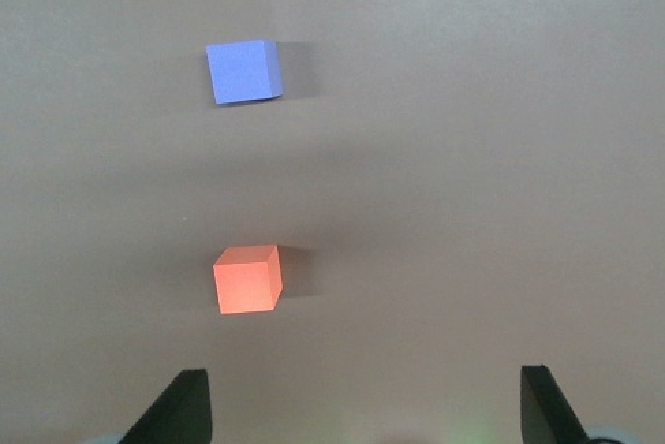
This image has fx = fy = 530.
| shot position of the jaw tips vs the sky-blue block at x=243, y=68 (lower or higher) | lower |
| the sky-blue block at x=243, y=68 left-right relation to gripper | left |
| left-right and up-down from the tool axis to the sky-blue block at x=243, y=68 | left by 14.7cm, then up by 13.3cm |
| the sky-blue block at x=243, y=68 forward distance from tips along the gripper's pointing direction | 39.9cm |
